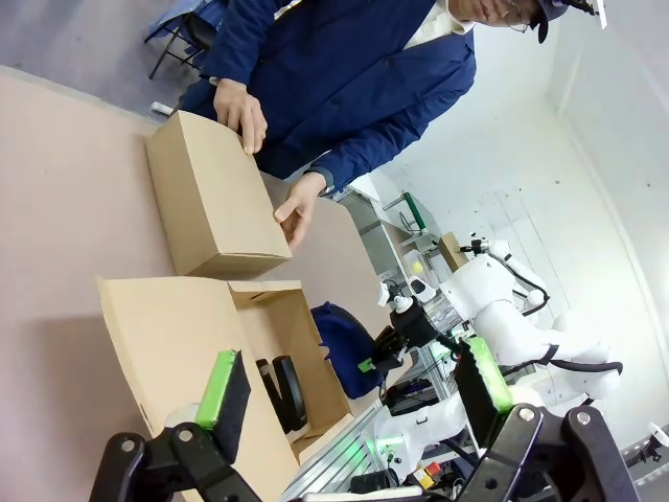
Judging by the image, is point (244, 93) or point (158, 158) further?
point (244, 93)

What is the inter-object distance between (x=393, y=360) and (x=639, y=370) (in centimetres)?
334.9

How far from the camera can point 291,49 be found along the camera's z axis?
2.285ft

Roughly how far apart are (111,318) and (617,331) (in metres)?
3.72

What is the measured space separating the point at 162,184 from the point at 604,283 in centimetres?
355.6

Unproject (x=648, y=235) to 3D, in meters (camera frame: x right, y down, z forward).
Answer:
(2.758, -0.182, 2.508)

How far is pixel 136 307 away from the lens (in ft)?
0.96

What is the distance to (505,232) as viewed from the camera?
324.8cm

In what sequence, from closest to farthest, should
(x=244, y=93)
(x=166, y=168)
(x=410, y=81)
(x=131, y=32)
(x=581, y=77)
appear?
(x=166, y=168)
(x=244, y=93)
(x=410, y=81)
(x=131, y=32)
(x=581, y=77)

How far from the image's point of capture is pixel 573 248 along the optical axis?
2971mm

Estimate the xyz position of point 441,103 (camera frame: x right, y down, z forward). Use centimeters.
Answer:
(24.6, -35.2, 79.9)

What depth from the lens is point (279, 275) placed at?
735 mm

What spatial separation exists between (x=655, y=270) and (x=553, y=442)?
12.215ft

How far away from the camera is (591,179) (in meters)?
2.95

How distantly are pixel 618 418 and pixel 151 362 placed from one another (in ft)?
12.77

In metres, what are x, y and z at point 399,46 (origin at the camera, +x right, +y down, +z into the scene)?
(0.134, -0.431, 0.690)

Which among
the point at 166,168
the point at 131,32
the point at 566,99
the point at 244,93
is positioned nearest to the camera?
the point at 166,168

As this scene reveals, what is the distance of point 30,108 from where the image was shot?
0.35 metres

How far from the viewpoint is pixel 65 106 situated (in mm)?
407

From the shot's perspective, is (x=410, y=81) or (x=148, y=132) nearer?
(x=148, y=132)

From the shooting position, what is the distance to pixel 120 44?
1.65m

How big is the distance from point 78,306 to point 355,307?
2.416ft

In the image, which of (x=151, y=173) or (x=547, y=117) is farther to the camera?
(x=547, y=117)
